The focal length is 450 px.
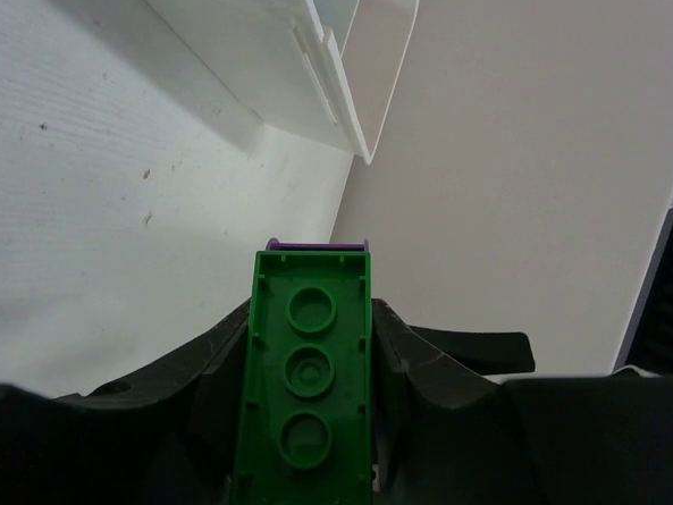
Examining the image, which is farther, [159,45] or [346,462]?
[159,45]

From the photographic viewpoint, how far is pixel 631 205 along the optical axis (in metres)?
0.740

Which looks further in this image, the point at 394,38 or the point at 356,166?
the point at 356,166

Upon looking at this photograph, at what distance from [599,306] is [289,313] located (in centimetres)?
79.1

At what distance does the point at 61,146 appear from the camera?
0.183 metres

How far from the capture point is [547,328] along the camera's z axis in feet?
2.524

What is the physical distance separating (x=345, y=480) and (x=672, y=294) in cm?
367.9

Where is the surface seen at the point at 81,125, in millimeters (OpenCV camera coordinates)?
(-109, -54, 189)

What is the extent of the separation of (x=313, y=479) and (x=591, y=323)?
2.613 ft

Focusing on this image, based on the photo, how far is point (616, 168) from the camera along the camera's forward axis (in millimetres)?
742

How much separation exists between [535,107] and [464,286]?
1.100 ft

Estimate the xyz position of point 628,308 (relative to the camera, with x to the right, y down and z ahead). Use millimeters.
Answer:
(499, 95, 745)

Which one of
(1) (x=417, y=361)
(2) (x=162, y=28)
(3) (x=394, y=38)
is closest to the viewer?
(1) (x=417, y=361)

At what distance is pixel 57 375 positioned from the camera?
21.9cm

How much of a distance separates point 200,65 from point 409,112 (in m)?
0.605

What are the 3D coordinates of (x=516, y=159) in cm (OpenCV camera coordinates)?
(31.6, -16.3, 77.3)

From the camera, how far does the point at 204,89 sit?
0.889ft

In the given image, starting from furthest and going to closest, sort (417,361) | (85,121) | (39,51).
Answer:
1. (85,121)
2. (39,51)
3. (417,361)

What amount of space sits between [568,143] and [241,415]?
0.809 m

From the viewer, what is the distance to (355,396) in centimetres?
11.1

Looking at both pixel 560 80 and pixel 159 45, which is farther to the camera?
pixel 560 80

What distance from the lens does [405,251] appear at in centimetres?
81.3

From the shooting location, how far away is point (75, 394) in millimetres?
235
